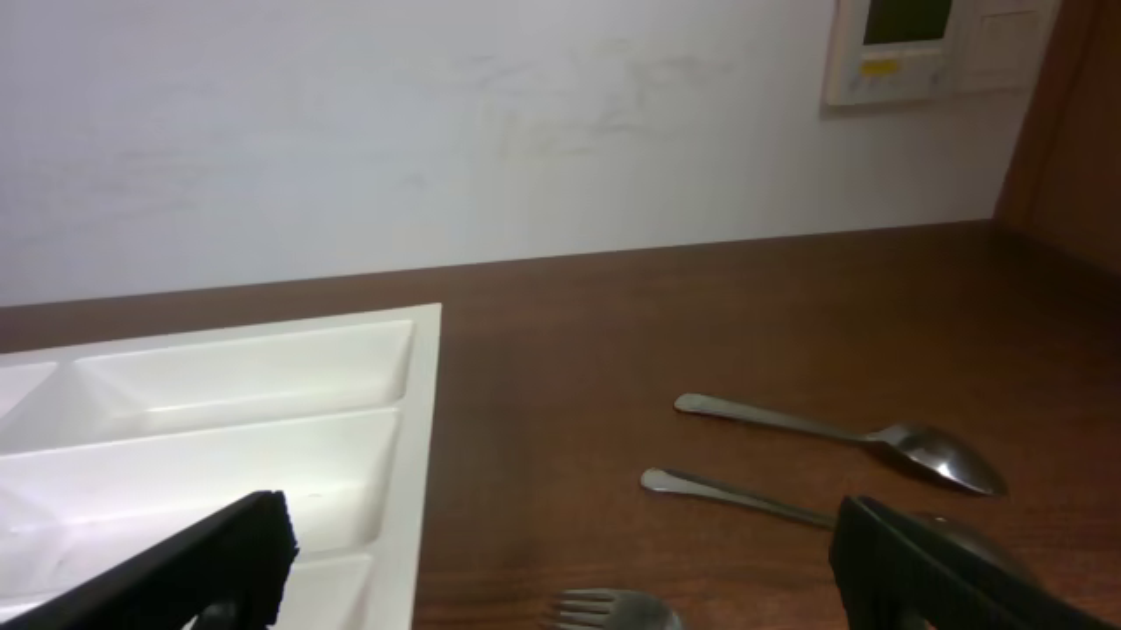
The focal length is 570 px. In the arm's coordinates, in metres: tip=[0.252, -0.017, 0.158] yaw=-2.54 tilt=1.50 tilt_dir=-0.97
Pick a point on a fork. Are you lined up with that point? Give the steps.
Fork: at (633, 604)
Going straight down, the gripper lands: below the picture
Gap right in the picture ≈ 0.025 m
Gap up in the picture ≈ 0.095 m
Picture right, in the arm's axes = (cos(yaw), sin(yaw)) = (cos(-2.54), sin(-2.54)) = (-0.824, -0.566)
Picture up, in the arm's axes = (-sin(yaw), cos(yaw)) = (0.566, -0.824)
Move = gap right × picture right + gap up × picture up = 0.025 × (-0.824, -0.566) + 0.095 × (0.566, -0.824) = (0.033, -0.092) m
Target = tip + move = (0.252, -0.017) + (0.033, -0.092) = (0.285, -0.109) m
Distance to move = √(0.033² + (-0.092)²) = 0.098 m
Lined up (within 0.02 m)? 0.098 ≥ 0.02, so no
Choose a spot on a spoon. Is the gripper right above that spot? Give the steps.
Spoon: at (920, 443)
Going straight down, the gripper lands: below the picture
Gap right in the picture ≈ 0.198 m
Gap up in the picture ≈ 0.181 m
Picture right, in the arm's axes = (cos(yaw), sin(yaw)) = (cos(-2.54), sin(-2.54)) = (-0.824, -0.566)
Picture up, in the arm's axes = (-sin(yaw), cos(yaw)) = (0.566, -0.824)
Move = gap right × picture right + gap up × picture up = 0.198 × (-0.824, -0.566) + 0.181 × (0.566, -0.824) = (-0.061, -0.261) m
Target = tip + move = (0.252, -0.017) + (-0.061, -0.261) = (0.191, -0.278) m
Distance to move = √((-0.061)² + (-0.261)²) = 0.268 m
Lined up (within 0.02 m)? 0.268 ≥ 0.02, so no
